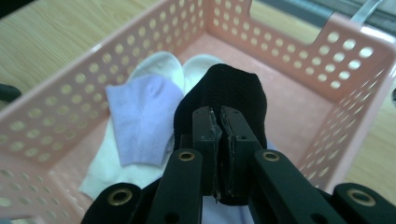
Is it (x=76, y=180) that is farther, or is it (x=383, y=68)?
(x=76, y=180)

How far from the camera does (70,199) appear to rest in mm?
197

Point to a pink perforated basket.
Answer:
(290, 42)

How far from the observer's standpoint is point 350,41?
18.2 cm

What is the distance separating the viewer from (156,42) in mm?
228

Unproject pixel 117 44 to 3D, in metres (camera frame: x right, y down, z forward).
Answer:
(-0.076, -0.064, 0.190)

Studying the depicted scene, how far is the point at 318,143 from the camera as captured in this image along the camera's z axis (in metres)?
0.19

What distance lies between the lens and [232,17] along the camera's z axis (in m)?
0.25

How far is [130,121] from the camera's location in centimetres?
20.6

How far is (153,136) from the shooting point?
0.661 ft

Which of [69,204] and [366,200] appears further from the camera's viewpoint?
[69,204]

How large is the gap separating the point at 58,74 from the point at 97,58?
0.112 feet

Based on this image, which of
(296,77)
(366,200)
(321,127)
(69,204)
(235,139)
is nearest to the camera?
(366,200)

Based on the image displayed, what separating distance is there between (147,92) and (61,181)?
12.5cm

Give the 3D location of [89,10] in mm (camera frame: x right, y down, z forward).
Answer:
(-179, -167, 333)

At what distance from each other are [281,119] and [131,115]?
16.1 cm

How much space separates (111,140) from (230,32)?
0.20m

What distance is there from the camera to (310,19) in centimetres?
19.4

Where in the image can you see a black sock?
[233, 89]
